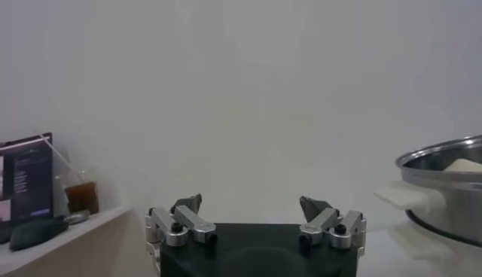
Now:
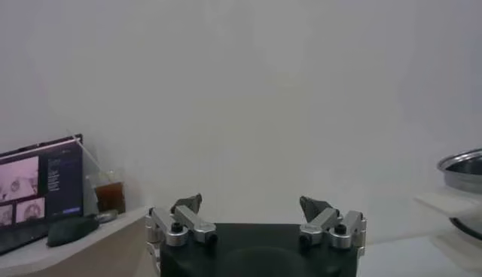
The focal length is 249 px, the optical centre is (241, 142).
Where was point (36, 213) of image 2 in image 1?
[2, 216]
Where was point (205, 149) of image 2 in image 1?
[180, 147]
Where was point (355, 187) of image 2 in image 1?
[327, 183]
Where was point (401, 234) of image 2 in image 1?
[369, 227]
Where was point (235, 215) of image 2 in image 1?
[211, 213]
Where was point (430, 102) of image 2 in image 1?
[395, 102]
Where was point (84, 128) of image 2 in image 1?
[54, 126]
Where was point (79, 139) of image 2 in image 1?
[48, 138]
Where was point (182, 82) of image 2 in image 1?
[157, 80]
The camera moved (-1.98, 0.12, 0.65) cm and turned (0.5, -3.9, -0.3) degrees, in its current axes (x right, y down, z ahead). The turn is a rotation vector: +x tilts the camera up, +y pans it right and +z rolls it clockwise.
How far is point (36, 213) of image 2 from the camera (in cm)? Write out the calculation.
Same point in image 1: (2, 216)
Lens distortion: small
Without the rotation = (2, 216) rotated by (-0.5, 3.9, 0.3) degrees = (32, 213)
Shift in x = 32 - 36 = -4 px, too small to triangulate
Depth by eye: about 71.0 cm
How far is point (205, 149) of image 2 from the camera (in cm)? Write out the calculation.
Same point in image 1: (180, 147)
Lens distortion: small
Without the rotation = (180, 147) rotated by (-0.5, 3.9, 0.3) degrees = (198, 149)
Shift in x = 198 - 205 = -7 px, too small to triangulate
Depth by eye: about 68.9 cm
